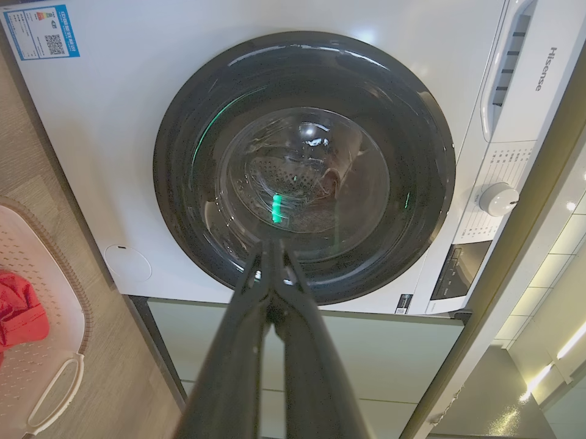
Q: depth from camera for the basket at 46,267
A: About 402mm.
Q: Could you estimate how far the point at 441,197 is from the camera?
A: About 459mm.
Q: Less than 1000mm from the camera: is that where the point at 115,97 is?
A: Yes.
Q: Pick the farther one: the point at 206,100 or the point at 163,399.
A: The point at 163,399.
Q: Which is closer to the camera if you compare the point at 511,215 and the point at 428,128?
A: The point at 428,128.
